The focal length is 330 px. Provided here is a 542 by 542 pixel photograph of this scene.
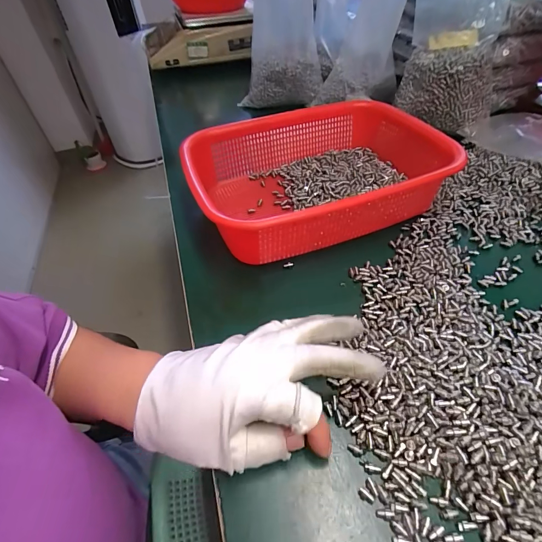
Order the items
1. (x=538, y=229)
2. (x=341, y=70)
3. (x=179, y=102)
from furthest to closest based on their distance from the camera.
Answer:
(x=179, y=102), (x=341, y=70), (x=538, y=229)

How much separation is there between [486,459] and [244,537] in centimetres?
15.1

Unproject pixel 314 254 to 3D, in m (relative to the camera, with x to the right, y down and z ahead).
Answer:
(0.046, -0.019, 0.350)

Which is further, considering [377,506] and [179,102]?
[179,102]

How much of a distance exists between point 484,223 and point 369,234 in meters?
0.132

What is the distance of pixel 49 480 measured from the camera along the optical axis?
207mm

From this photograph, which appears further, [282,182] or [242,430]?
[282,182]

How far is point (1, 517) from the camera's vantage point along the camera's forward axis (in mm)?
178

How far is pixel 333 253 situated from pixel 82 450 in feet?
0.880

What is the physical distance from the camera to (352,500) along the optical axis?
210 millimetres

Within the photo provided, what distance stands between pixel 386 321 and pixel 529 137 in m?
0.359

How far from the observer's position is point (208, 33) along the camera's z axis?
32.31 inches

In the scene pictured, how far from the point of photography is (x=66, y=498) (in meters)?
0.211

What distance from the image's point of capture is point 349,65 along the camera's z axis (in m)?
0.547

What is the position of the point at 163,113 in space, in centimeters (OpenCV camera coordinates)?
(-31.3, -46.4, 95.4)

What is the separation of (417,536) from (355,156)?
42.2 cm

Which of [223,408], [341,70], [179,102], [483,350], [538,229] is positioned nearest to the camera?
[223,408]

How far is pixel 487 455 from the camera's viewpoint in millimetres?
206

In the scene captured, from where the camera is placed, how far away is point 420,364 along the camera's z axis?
251 millimetres

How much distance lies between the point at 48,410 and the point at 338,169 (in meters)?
0.398

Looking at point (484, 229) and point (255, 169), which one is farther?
point (255, 169)

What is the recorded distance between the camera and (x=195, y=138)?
1.308 ft

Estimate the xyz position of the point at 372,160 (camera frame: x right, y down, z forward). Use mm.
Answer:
(144, -159, 460)
